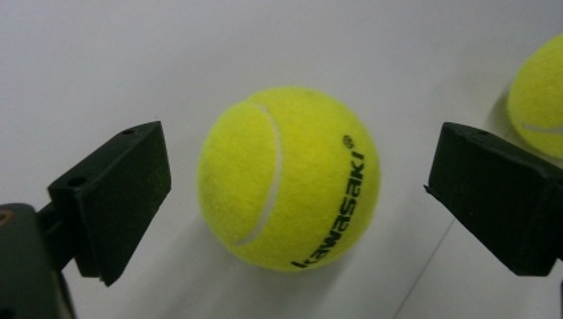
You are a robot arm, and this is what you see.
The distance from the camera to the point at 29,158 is 138 mm.
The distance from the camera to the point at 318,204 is 79 mm.
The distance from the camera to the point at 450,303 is 126 mm.
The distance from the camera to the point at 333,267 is 129 mm.
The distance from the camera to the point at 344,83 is 169 mm.
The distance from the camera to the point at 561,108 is 125 mm.
